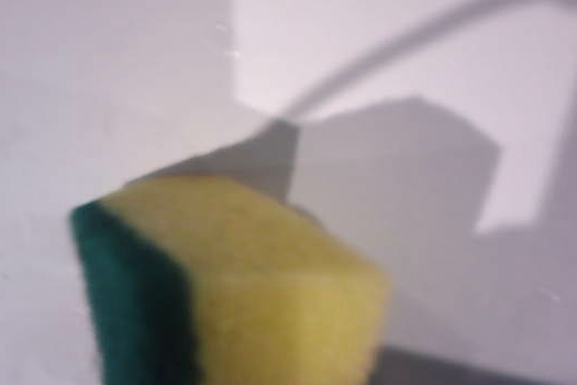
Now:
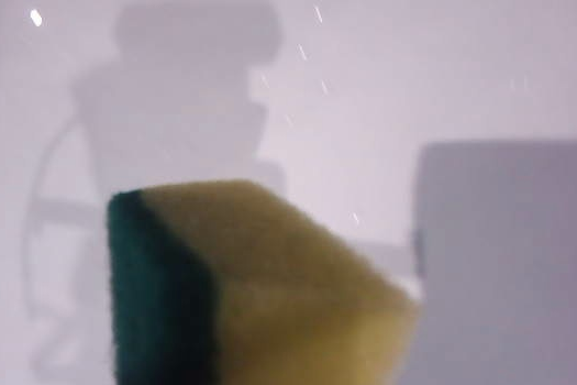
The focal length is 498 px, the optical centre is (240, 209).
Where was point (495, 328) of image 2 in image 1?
[498, 261]
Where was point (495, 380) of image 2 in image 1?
[501, 362]
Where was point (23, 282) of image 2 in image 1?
out of view
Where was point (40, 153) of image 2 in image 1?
out of view
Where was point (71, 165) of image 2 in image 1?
out of view
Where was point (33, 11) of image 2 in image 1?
out of view
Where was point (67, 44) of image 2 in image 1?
out of view
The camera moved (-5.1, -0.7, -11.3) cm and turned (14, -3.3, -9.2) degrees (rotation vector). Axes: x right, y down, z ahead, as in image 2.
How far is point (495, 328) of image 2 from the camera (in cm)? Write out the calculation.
Match in image 1: (498, 261)
Lens distortion: small
With the camera's turn undone = (498, 261) rotated by (-14, 3.3, 9.2) degrees = (532, 442)
Shift in y = 442 - 328 = 114 px
Pixels from centre = 442 - 209 = 233 px
Depth = (focal length × move down - pixels from centre × move ahead) / shift = (498 × (-0.7) - 233 × (-11.3)) / 114 = (-348.6 - (-2632.9)) / 114 = 2284.3 / 114 = 20.0 cm
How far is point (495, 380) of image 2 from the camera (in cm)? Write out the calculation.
Match in image 1: (501, 362)
Lens distortion: small
With the camera's turn undone = (501, 362) rotated by (-14, 3.3, 9.2) degrees = (533, 569)
Shift in y = 569 - 380 = 189 px
Pixels from centre = 569 - 209 = 360 px
Depth = (focal length × move down - pixels from centre × move ahead) / shift = (498 × (-0.7) - 360 × (-11.3)) / 189 = (-348.6 - (-4068)) / 189 = 3719.4 / 189 = 19.7 cm
